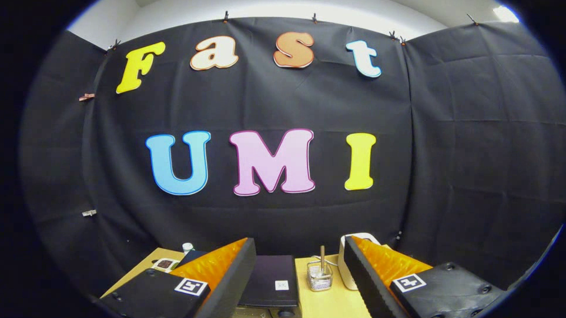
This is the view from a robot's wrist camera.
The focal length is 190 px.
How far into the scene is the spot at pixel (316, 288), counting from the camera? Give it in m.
Roughly 0.475 meters from the viewpoint.
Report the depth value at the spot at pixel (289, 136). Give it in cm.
Estimated at 83.8 centimeters.
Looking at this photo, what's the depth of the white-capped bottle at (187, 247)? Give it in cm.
Close to 55.1 centimeters.
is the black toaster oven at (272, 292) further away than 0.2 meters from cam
yes
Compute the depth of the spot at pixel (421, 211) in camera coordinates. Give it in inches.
Close to 33.1 inches.
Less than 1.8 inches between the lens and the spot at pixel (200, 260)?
no
